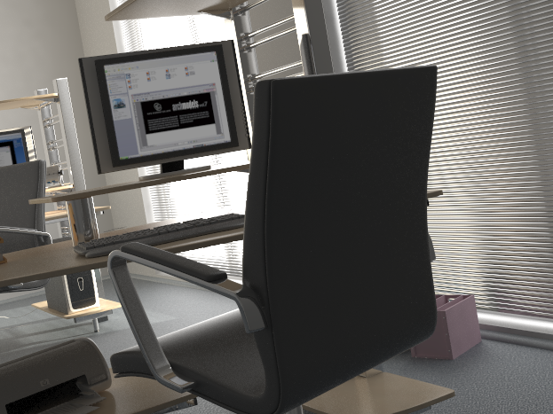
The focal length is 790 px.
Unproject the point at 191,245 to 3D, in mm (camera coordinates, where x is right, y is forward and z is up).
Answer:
(-206, 1909, -92)

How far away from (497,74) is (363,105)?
181cm

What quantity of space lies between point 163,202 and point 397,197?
15.2 ft

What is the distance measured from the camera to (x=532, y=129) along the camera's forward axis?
3.00 metres

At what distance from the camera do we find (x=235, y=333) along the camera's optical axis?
1747mm

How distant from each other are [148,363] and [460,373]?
1.64 m

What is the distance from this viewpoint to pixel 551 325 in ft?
10.3

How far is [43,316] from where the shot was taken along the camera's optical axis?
18.3 ft

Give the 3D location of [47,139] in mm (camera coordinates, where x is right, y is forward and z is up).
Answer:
(-1559, 5312, 459)

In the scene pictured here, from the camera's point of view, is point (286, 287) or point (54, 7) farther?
point (54, 7)

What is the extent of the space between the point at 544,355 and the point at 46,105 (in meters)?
3.62

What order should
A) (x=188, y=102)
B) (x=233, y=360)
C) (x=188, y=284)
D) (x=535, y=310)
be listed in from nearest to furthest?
(x=233, y=360) < (x=188, y=102) < (x=535, y=310) < (x=188, y=284)

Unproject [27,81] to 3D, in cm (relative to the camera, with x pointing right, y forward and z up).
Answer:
(-212, 663, 107)

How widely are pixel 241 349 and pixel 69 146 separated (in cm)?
355

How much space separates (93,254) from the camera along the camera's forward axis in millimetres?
1955

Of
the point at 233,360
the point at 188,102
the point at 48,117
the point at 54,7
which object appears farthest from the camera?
the point at 54,7

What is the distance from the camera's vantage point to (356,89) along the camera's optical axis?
1425 mm

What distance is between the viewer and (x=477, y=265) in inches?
133

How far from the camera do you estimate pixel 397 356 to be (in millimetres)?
3244

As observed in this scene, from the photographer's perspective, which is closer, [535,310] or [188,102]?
[188,102]

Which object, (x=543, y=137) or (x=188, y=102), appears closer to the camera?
(x=188, y=102)

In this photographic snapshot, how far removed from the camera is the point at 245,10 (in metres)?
2.87

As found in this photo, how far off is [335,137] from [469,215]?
2.09 metres
